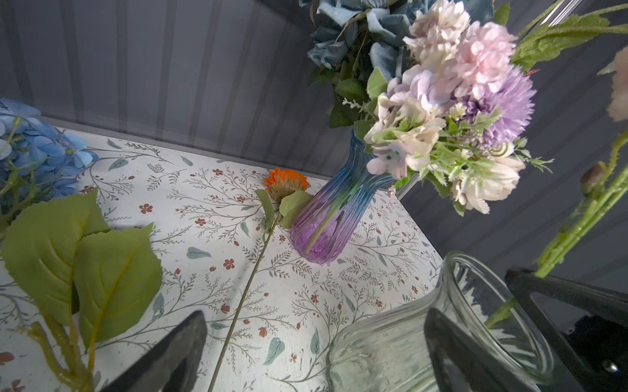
The gripper lines up with the orange flower seen at x=286, y=182 by moving to the left.
To avoid the blue-and-purple vase seen at x=326, y=220, the gripper should sidestep left.
